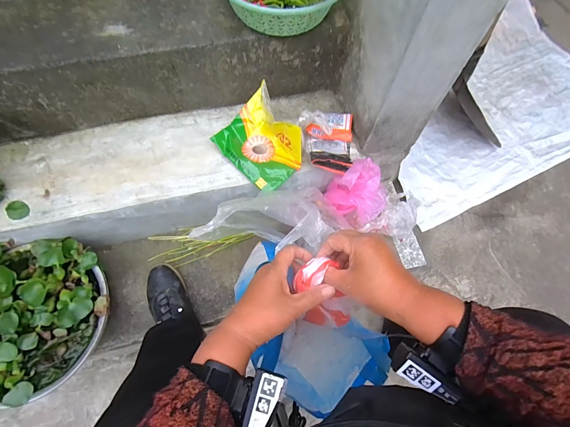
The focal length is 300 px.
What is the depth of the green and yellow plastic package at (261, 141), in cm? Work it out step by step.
Edge pixels: (239, 111), (299, 169)
True size ≈ 20.2 cm
Size in the image = √((299 - 239)² + (169 - 111)²) = 83 px
Depth = focal length × true size / size in the image = 300 × 20.2 / 83 = 73.0 cm
